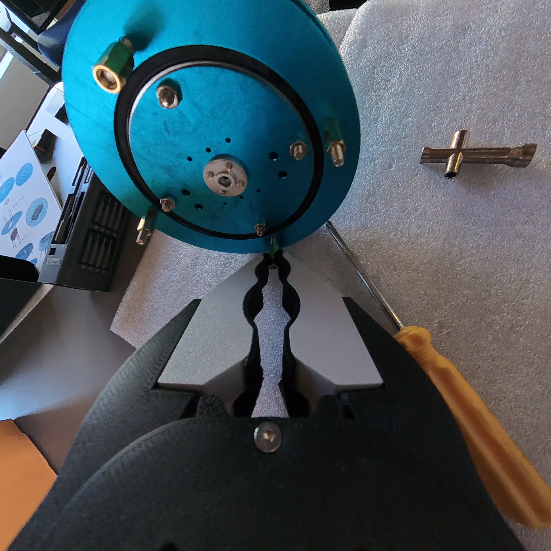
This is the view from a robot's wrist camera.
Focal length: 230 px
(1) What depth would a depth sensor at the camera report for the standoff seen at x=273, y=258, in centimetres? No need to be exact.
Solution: 13
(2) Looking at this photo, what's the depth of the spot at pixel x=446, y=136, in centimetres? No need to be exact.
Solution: 13
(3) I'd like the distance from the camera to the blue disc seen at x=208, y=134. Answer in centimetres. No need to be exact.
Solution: 9
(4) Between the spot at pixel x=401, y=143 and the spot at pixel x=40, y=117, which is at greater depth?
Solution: spot at pixel x=40, y=117
